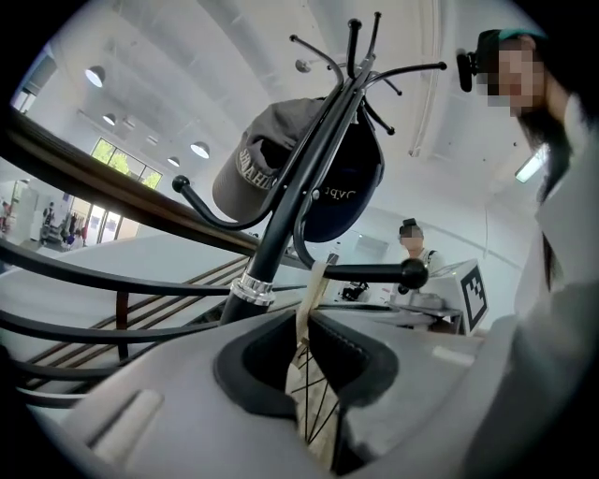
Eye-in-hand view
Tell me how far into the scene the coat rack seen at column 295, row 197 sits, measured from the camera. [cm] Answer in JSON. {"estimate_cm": 15}
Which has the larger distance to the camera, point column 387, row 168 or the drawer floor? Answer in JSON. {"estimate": null}
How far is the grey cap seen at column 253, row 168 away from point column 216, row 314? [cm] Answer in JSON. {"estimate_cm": 255}
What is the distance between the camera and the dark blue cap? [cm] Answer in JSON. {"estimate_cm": 17}
